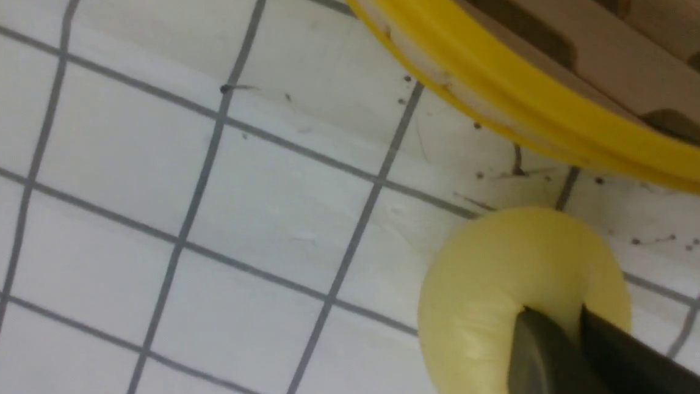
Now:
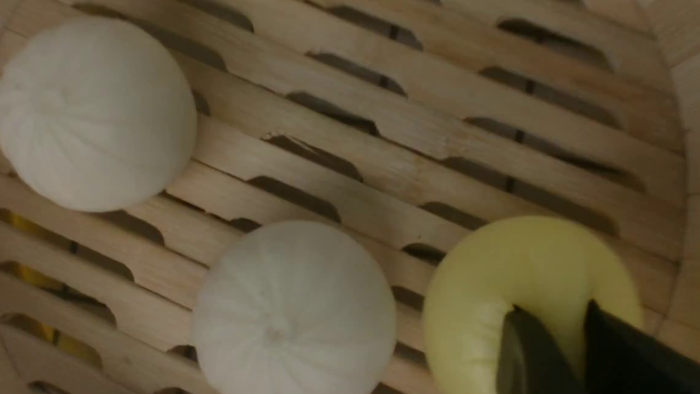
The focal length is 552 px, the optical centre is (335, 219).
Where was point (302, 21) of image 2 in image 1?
out of view
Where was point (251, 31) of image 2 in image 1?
out of view
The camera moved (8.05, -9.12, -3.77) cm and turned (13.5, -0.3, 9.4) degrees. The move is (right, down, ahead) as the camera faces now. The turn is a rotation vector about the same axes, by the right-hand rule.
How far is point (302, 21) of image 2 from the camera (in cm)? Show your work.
Same point in image 1: out of view, so can't triangulate
Estimated depth ≈ 17.0 cm
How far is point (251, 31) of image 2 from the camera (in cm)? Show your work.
Same point in image 1: out of view, so can't triangulate
Estimated depth ≈ 17.2 cm
